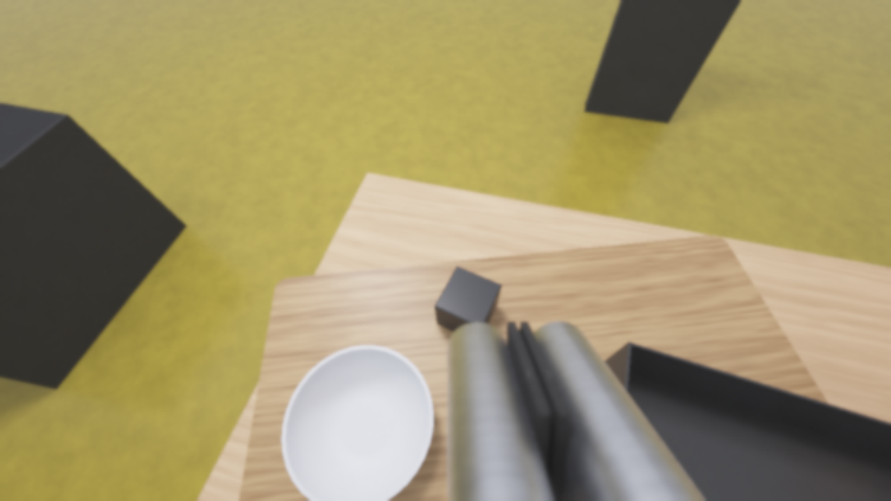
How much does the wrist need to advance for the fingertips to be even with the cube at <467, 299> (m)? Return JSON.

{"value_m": 0.272}

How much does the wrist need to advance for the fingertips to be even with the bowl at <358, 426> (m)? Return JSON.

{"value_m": 0.221}

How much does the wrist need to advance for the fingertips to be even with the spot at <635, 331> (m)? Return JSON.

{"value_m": 0.292}

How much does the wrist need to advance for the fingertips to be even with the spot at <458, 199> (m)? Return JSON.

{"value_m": 0.446}

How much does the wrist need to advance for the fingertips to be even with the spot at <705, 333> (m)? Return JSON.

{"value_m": 0.289}

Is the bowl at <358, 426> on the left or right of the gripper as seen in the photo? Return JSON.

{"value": "left"}

